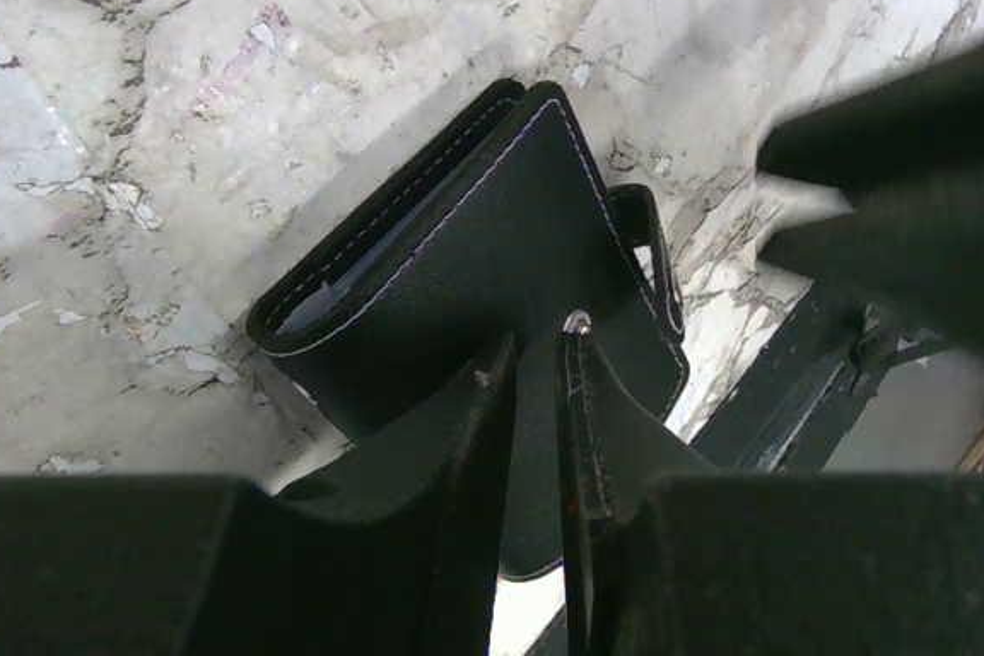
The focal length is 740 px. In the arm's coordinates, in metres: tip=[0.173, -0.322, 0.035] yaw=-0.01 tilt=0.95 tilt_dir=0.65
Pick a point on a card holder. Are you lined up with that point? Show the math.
Card holder: pixel (492, 241)
Going straight down, the gripper lands at: (455, 312)
Gap right in the image ≈ -0.004 m
Gap up in the image ≈ 0.022 m
Image right, in the arm's axes = (cos(yaw), sin(yaw)) = (cos(-0.01), sin(-0.01)) = (1.000, -0.010)
Image up, in the arm's axes = (-sin(yaw), cos(yaw)) = (0.010, 1.000)
Move = gap right * image right + gap up * image up = -0.004 * (1.000, -0.010) + 0.022 * (0.010, 1.000) = (-0.004, 0.022) m
New position = tip + move = (0.173, -0.322) + (-0.004, 0.022) = (0.169, -0.300) m
Distance to move = sqrt((-0.004)^2 + 0.022^2) = 0.022 m
Lined up (within 0.02 m)? 0.022 >= 0.02, so no
